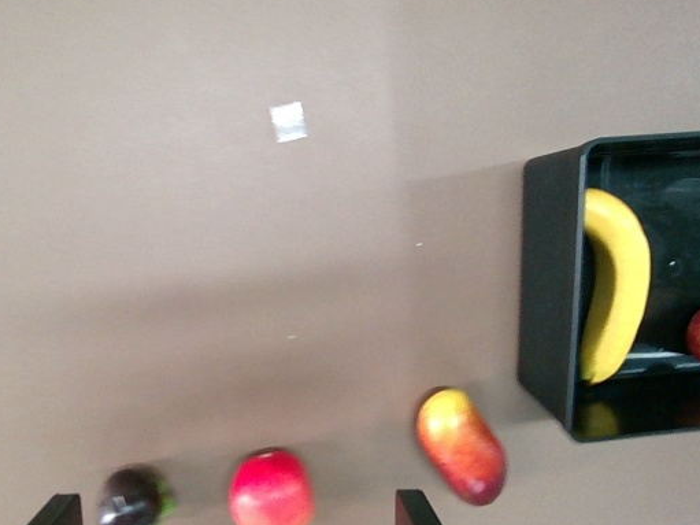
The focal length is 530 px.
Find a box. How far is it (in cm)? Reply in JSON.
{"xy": [659, 173], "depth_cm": 49.0}
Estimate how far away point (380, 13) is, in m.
0.442
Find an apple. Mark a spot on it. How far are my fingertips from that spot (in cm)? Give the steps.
Where the fingertips would meet: at (242, 504), depth: about 16.4 cm
Apple: at (269, 492), depth: about 46.1 cm
Forward = object depth - fingertip depth = 46.1 - 16.4 = 29.7 cm
Right of the fingertips: about 0.5 cm
Down from the fingertips: about 10.2 cm
Straight-line distance = sqrt(forward^2 + right^2 + down^2) = sqrt(29.7^2 + 0.5^2 + 10.2^2) = 31.4 cm
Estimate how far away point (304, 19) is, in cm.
43.9
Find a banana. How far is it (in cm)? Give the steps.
Position in the image: (614, 229)
Edge pixels: (614, 372), (618, 197)
Size in pixels = sqrt((618 - 614)^2 + (372 - 197)^2) = 175 px
Actual size: about 16.5 cm
Depth = focal length * actual size / size in pixels = 530 * 16.5 / 175 = 50.0 cm
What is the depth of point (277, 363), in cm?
50.3
